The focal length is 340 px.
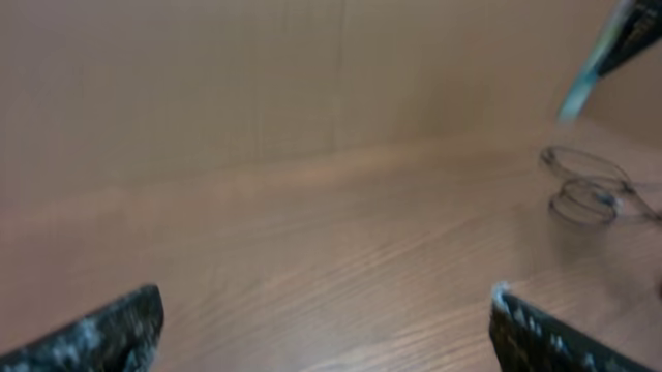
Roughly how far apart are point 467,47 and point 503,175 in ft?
0.86

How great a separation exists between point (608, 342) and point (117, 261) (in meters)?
0.58

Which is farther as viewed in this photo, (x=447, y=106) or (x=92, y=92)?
(x=447, y=106)

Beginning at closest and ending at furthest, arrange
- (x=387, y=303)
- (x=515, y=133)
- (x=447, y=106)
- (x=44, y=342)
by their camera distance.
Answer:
1. (x=44, y=342)
2. (x=387, y=303)
3. (x=447, y=106)
4. (x=515, y=133)

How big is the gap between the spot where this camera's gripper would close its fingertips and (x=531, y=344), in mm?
51

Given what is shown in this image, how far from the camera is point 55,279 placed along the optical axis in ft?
1.27

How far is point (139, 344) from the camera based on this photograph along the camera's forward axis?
0.08 metres

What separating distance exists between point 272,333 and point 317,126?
0.38 m

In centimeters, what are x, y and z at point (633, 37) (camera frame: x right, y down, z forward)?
(28.8, -14.2, 31.8)

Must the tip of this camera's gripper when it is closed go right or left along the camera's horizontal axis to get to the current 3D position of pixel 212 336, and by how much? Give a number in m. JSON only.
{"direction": "left", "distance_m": 0.123}

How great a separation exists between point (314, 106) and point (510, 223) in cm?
37.9

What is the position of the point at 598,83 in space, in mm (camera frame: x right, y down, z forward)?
(685, -266, 855)

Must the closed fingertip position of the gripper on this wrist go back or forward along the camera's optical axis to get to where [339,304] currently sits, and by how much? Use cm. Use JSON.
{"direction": "forward", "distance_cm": 29.3}

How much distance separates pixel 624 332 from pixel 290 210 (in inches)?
17.47

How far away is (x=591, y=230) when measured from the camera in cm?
52.7

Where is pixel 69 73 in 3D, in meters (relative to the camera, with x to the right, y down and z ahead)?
(-0.342, -0.147, 0.433)

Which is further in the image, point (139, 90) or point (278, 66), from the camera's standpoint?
point (278, 66)

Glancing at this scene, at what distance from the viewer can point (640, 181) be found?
0.66 m

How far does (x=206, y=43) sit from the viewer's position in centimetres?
48.0

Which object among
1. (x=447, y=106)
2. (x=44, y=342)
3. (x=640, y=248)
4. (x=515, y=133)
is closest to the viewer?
(x=44, y=342)

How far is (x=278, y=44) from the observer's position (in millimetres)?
521

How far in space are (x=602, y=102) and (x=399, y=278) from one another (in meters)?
0.82

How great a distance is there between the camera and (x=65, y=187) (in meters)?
0.51

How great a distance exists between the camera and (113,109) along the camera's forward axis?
0.47m

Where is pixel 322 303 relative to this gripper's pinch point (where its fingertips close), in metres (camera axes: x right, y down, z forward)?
(-0.011, 0.101, 0.293)

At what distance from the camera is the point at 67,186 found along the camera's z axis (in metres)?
0.51

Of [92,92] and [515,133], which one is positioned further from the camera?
[515,133]
